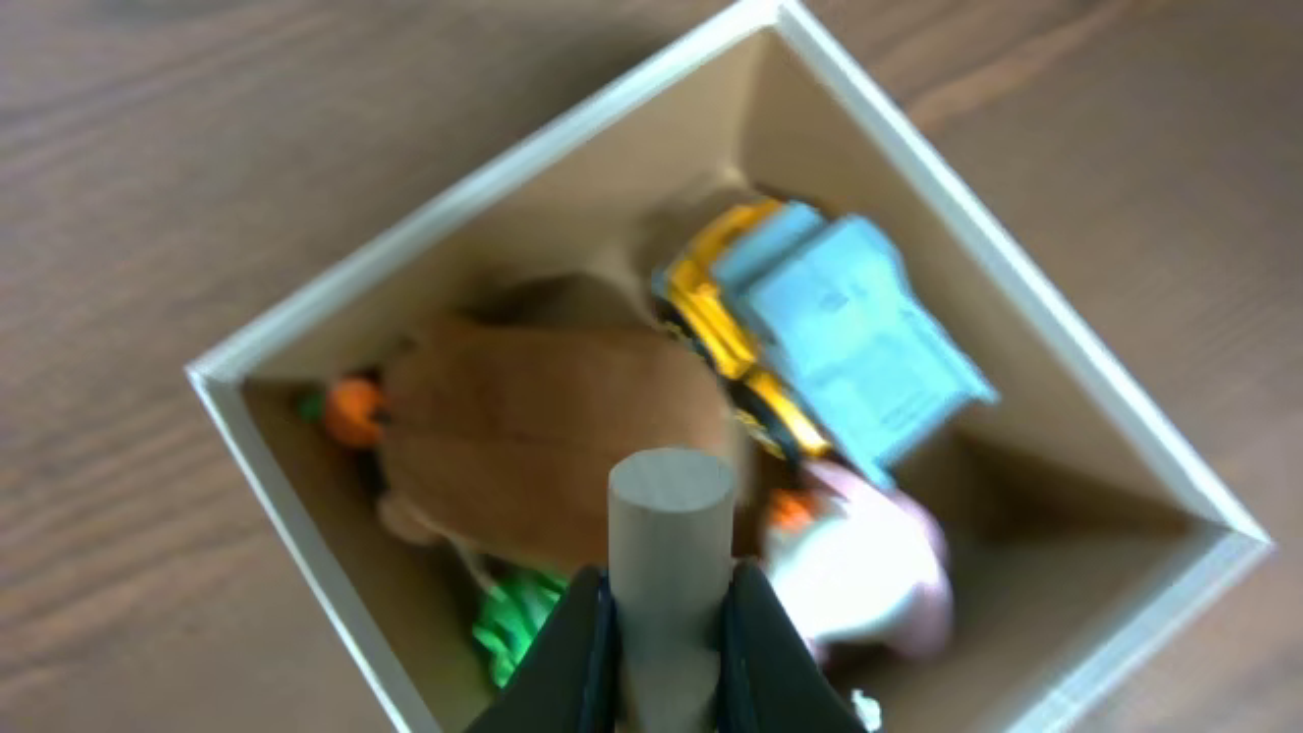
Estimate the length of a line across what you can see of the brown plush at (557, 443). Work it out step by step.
Real span ≈ 6.7 cm
Edges: (551, 566), (564, 328)
Span in the image = sqrt((564 - 551)^2 + (566 - 328)^2) = 238 px
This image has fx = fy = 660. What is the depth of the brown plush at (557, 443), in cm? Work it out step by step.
Depth = focal length * real span / span in the image = 660 * 6.7 / 238 = 18.6 cm
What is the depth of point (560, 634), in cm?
7.2
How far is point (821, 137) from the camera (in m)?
0.20
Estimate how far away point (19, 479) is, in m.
0.25
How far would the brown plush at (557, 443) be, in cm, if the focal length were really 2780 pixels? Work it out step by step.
Depth = focal length * real span / span in the image = 2780 * 6.7 / 238 = 78.3 cm
